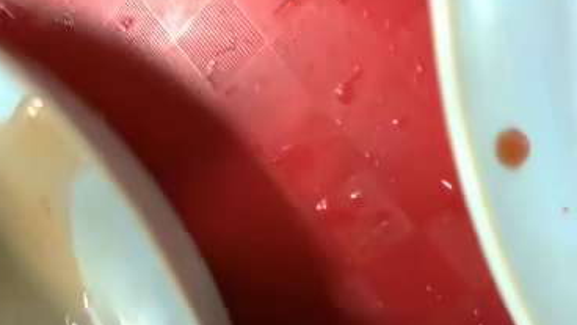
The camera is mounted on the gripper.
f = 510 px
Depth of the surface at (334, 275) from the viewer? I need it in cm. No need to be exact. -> Approx. 9 cm
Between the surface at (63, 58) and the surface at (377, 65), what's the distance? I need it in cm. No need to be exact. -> Approx. 6 cm
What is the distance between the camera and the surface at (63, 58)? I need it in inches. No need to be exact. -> Approx. 4 in
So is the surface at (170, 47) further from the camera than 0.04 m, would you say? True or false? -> True
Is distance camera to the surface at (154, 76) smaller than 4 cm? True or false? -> False
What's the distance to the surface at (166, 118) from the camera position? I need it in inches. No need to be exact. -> Approx. 4 in
